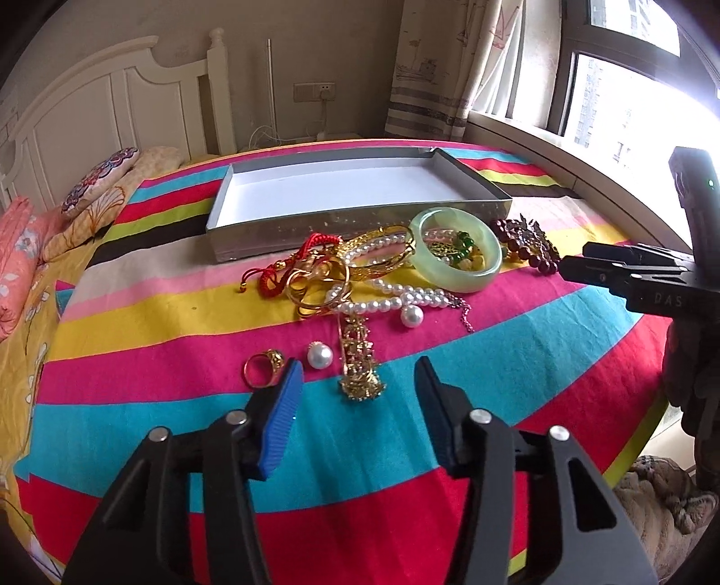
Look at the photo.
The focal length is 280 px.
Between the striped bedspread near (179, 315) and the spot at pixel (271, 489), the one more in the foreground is the spot at pixel (271, 489).
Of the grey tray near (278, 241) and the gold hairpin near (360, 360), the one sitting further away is the grey tray.
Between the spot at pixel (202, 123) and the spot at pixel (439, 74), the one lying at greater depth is the spot at pixel (202, 123).
